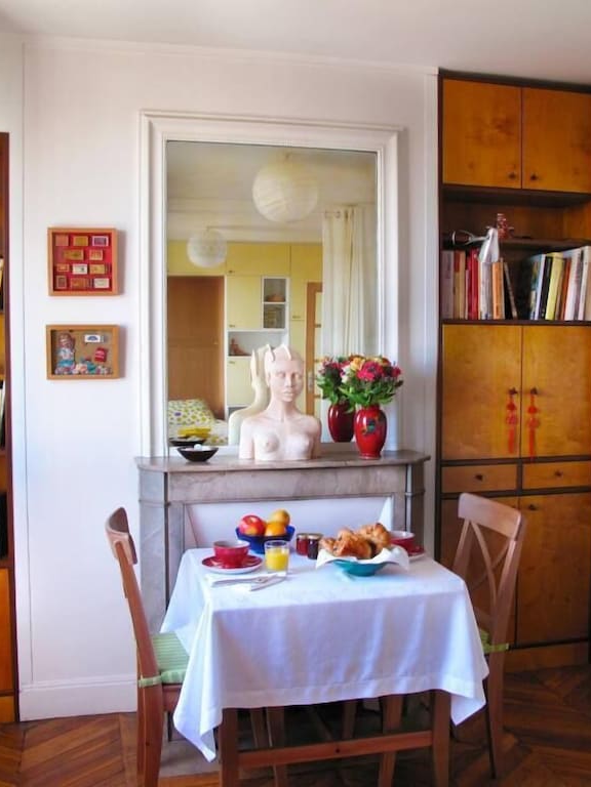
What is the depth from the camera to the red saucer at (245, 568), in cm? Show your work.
Opposite edges: (203, 566), (262, 563)
True span across the line of sight ≈ 18.2 cm
Apparent span = sqrt((262 - 203)^2 + (566 - 563)^2) = 59 px
Focal length ≈ 760 px
Distance = focal length * true span / apparent span = 760 * 18.2 / 59 = 234.4 cm
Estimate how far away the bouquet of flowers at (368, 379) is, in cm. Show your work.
Opposite edges: (340, 381), (403, 381)
True span across the line of sight ≈ 24.2 cm
Apparent span = 403 - 340 = 63 px
Distance = focal length * true span / apparent span = 760 * 24.2 / 63 = 291.9 cm
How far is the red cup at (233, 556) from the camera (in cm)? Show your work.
Opposite edges: (213, 553), (248, 553)
True span across the line of sight ≈ 11.0 cm
Apparent span = 248 - 213 = 35 px
Distance = focal length * true span / apparent span = 760 * 11.0 / 35 = 238.9 cm
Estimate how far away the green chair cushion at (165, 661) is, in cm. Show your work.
Opposite edges: (163, 632), (163, 684)
True span across the line of sight ≈ 16.0 cm
Apparent span = 684 - 632 = 52 px
Distance = focal length * true span / apparent span = 760 * 16.0 / 52 = 233.8 cm
